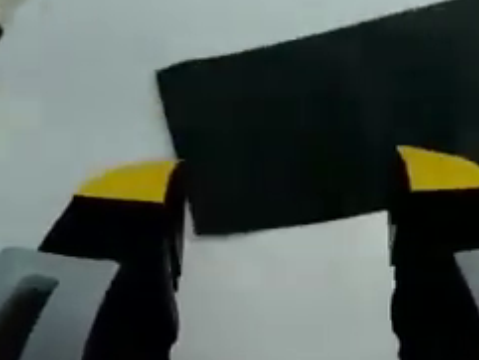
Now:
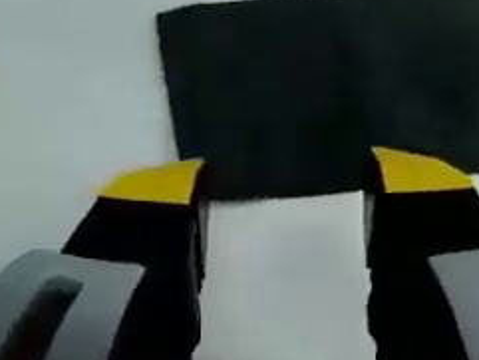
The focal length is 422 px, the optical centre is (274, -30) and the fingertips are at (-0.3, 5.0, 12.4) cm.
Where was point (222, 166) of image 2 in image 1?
[222, 204]
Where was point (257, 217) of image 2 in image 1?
[256, 248]
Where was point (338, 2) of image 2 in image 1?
[330, 47]
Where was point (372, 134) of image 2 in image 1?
[361, 165]
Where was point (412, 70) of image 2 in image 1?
[401, 102]
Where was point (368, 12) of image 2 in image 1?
[359, 53]
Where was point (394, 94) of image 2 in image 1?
[382, 127]
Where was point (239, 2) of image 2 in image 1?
[234, 55]
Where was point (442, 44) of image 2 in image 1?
[428, 77]
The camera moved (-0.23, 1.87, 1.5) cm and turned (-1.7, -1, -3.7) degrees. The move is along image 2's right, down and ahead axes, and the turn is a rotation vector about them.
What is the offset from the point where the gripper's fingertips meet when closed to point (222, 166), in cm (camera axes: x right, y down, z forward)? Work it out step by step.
Match in image 1: (222, 204)
Lens distortion: too large to triangulate
Depth by eye ≈ 14.8 cm
Right of the camera ≈ -2.0 cm
Down from the camera ≈ 7.5 cm
From the fingertips = (right, down, depth) - fingertips = (-2.0, 7.5, 14.8) - (-0.3, 5.0, 12.4) = (-1.7, 2.5, 2.4) cm
Between the fingers? no
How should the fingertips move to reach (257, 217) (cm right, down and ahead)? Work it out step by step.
Match in image 1: (256, 248)
Lens distortion: too large to triangulate
Depth by eye ≈ 13.6 cm
Right of the camera ≈ -0.6 cm
Down from the camera ≈ 9.1 cm
From the fingertips = (right, down, depth) - fingertips = (-0.6, 9.1, 13.6) - (-0.3, 5.0, 12.4) = (-0.3, 4.1, 1.2) cm
Between the fingers? no
